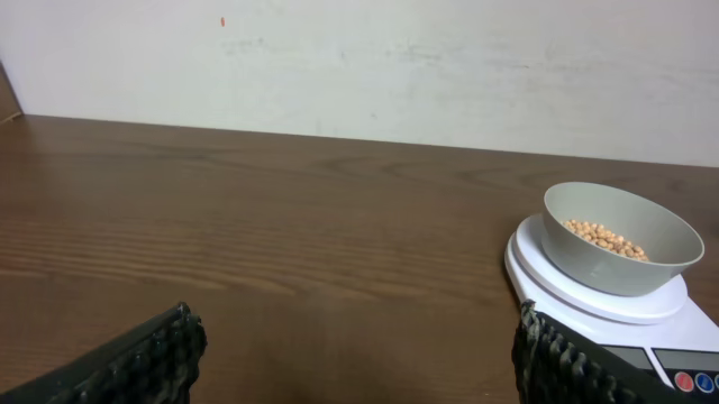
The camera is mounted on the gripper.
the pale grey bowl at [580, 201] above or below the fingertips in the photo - above
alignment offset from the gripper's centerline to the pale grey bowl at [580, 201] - 214 millimetres to the right and 84 millimetres down
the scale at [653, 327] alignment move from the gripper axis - 231 millimetres to the right and 142 millimetres down
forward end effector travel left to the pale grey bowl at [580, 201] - 251 millimetres
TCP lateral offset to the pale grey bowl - 214 millimetres to the right
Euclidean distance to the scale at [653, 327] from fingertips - 306 millimetres
